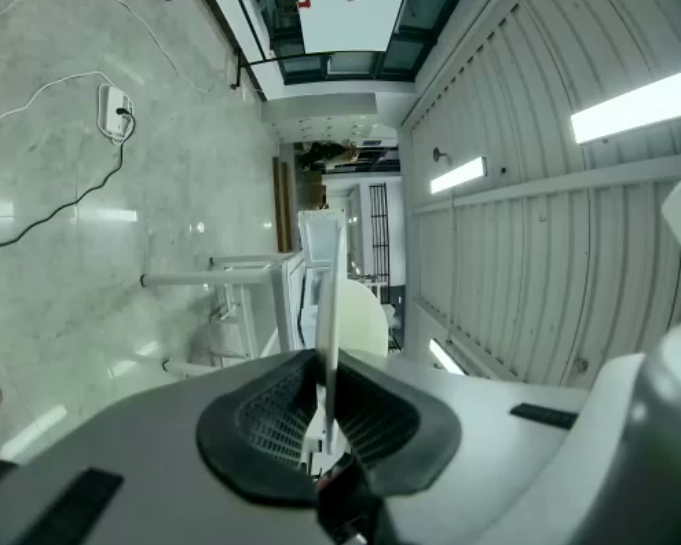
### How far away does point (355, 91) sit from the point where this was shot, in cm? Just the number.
223.4

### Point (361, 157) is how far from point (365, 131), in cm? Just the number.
108.5

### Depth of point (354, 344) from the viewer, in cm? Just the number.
12.5

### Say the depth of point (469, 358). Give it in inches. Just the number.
88.9

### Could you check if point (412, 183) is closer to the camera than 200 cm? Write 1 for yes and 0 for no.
0

